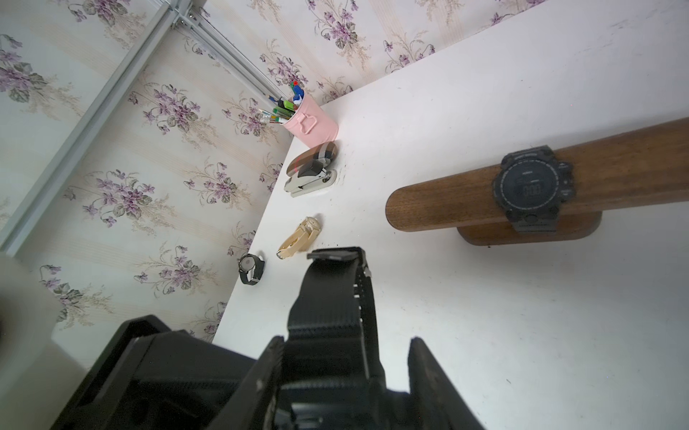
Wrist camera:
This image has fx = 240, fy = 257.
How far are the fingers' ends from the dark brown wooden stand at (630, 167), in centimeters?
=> 22.2 cm
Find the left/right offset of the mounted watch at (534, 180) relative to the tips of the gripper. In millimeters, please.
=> 147 mm to the right
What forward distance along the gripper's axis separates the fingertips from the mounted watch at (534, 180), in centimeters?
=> 12.1 cm
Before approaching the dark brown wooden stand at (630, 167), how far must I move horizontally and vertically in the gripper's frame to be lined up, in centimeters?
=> 19.4 cm to the right, 4.0 cm up
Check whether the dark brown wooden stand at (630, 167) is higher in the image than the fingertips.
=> yes
